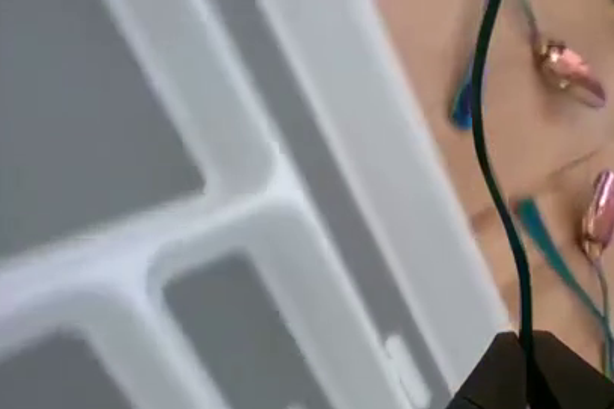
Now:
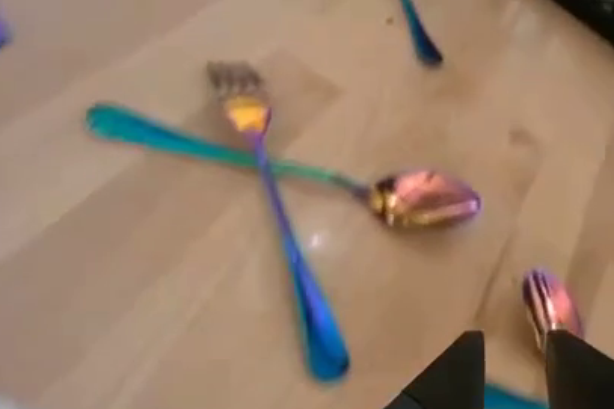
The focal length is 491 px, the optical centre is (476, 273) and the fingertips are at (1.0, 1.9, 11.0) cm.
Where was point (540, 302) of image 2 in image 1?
[597, 198]
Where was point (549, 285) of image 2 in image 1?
[613, 190]
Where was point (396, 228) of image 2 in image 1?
[543, 75]
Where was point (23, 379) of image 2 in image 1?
out of view
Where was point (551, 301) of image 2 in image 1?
[604, 205]
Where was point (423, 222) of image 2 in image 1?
[564, 84]
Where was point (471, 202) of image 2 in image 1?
[602, 97]
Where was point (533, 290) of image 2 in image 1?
[599, 185]
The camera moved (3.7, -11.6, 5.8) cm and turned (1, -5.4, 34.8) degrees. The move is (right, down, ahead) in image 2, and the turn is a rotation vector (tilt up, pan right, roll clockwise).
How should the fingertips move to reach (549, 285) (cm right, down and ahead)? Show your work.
In image 1: (613, 190)
Lens distortion: small
Without the rotation = (613, 190) rotated by (-1, 5.4, -34.8) degrees = (589, 118)
Shift in y = 118 - 285 = -167 px
Pixels from centre = 118 - 273 = -155 px
Depth = (focal length * move down - pixels from centre * move ahead) / shift = (491 * (-11.6) - (-155) * 5.8) / (-167) = (-5695.6 - (-899)) / (-167) = -4796.6 / (-167) = 28.7 cm
Right of the camera = (x - centre x) * depth / focal length = (549 - 476) * 28.7 / 491 = 4.3 cm
Down from the camera = (y - centre y) * depth / focal length = (285 - 273) * 28.7 / 491 = 0.7 cm
From the fingertips = (right, down, depth) - fingertips = (4.3, 0.7, 28.7) - (1.0, 1.9, 11.0) = (3.3, -1.2, 17.7) cm
Is that point where the fingertips would close? no
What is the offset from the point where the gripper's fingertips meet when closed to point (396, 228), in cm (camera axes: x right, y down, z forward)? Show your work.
In image 1: (543, 75)
Lens distortion: small
Without the rotation = (543, 75) rotated by (-1, 5.4, -34.8) degrees = (464, 67)
Shift in y = 67 - 228 = -161 px
Pixels from centre = 67 - 273 = -206 px
Depth = (focal length * move down - pixels from centre * move ahead) / shift = (491 * (-11.6) - (-206) * 5.8) / (-161) = (-5695.6 - (-1194.8)) / (-161) = -4500.8 / (-161) = 28.0 cm
Right of the camera = (x - centre x) * depth / focal length = (396 - 476) * 28.0 / 491 = -4.6 cm
Down from the camera = (y - centre y) * depth / focal length = (228 - 273) * 28.0 / 491 = -2.6 cm
From the fingertips = (right, down, depth) - fingertips = (-4.6, -2.6, 28.0) - (1.0, 1.9, 11.0) = (-5.6, -4.5, 17.0) cm
Is that point where the fingertips would close? no
